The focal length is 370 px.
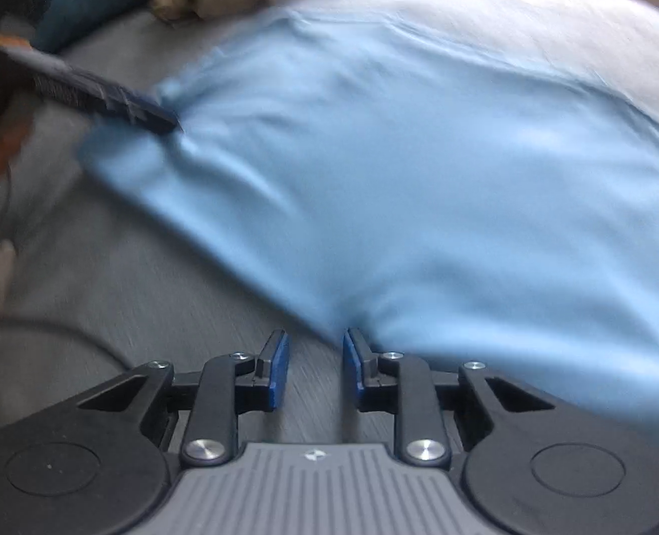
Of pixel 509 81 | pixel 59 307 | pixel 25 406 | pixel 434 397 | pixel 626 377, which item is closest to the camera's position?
pixel 434 397

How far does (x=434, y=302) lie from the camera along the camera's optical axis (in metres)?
0.168

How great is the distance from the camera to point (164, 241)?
0.691 ft

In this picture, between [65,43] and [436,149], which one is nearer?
[436,149]

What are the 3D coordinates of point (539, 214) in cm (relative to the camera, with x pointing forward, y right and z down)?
(18.8, 11.9, -2.9)

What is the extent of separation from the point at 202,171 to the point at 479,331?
193 mm

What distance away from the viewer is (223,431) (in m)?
0.064

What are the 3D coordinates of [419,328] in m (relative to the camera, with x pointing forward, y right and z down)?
(0.162, 0.040, 0.027)

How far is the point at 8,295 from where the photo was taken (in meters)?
0.207

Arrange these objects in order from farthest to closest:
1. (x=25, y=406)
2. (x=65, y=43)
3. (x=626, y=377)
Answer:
1. (x=65, y=43)
2. (x=25, y=406)
3. (x=626, y=377)

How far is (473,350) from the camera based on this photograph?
0.152m

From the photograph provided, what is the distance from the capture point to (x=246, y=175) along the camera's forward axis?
22.6 centimetres

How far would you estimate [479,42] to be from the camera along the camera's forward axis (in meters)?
0.314

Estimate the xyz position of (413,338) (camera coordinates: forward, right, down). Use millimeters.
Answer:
(159, 37, 31)

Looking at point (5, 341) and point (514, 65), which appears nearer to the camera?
point (5, 341)

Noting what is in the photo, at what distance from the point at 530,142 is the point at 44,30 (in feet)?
2.519

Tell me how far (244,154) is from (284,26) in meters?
0.204

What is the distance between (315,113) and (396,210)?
0.105 metres

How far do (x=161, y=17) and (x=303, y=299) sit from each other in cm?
55.3

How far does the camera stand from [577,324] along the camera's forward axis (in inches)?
5.94

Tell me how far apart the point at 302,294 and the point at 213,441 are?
0.120m

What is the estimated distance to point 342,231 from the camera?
0.196 m
